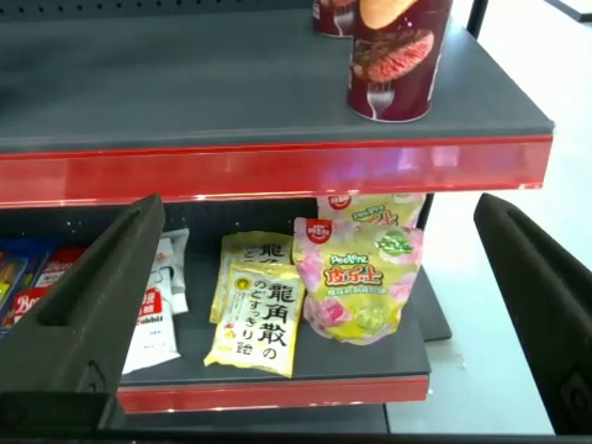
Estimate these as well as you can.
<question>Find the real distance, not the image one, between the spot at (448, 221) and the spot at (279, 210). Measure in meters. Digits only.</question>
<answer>0.868</answer>
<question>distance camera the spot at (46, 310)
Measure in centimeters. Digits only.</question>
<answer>7.8</answer>
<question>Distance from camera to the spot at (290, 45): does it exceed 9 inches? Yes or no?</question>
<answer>Yes</answer>
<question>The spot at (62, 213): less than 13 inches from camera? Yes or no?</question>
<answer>No</answer>
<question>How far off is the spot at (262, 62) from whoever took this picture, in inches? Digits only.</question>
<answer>15.0</answer>
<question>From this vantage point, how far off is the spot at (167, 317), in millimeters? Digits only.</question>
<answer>631</answer>
